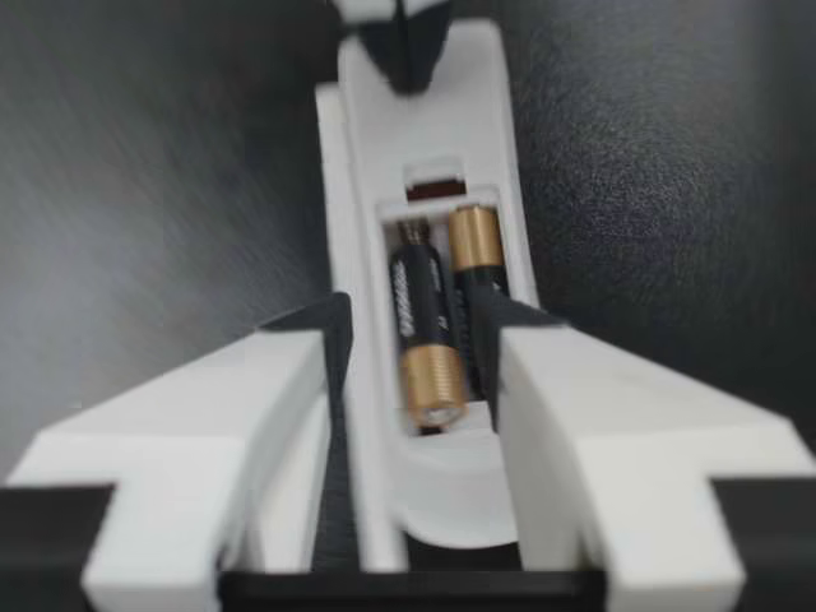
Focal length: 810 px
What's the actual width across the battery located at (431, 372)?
14 mm
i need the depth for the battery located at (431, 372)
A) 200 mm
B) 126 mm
A) 200 mm
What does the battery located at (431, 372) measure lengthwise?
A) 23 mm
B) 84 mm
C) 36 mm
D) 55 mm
D) 55 mm
